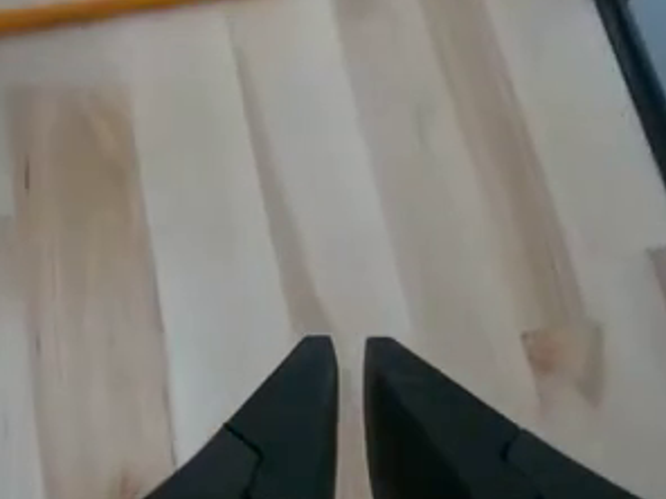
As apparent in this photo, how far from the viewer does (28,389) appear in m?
0.219

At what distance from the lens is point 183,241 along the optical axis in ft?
0.830

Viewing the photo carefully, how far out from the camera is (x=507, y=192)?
12.09 inches

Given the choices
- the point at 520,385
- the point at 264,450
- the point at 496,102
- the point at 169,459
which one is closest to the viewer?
the point at 264,450

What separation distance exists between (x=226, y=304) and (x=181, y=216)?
0.116 feet

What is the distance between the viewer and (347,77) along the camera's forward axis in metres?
0.300

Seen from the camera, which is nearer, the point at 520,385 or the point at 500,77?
the point at 520,385

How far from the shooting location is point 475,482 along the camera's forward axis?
65 mm

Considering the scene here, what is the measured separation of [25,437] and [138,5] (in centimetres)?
16.5

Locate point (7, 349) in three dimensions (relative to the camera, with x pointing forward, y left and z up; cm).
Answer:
(22.1, 10.2, -3.1)

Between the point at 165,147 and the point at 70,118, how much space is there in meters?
0.035

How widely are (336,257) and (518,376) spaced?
82mm

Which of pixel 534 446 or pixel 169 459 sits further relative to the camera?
pixel 169 459

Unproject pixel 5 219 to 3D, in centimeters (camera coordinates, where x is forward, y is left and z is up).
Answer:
(23.5, 10.9, 1.0)

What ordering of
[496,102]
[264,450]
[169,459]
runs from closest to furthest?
[264,450] → [169,459] → [496,102]

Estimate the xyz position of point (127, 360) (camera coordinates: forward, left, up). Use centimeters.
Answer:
(23.3, 6.7, -3.6)

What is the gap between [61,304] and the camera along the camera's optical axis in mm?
232

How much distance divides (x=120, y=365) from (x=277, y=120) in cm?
11.2

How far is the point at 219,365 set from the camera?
0.242m

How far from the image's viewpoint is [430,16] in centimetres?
32.6

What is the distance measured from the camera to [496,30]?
336 millimetres

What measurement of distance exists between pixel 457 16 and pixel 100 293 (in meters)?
0.202

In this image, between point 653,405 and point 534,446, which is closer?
point 534,446
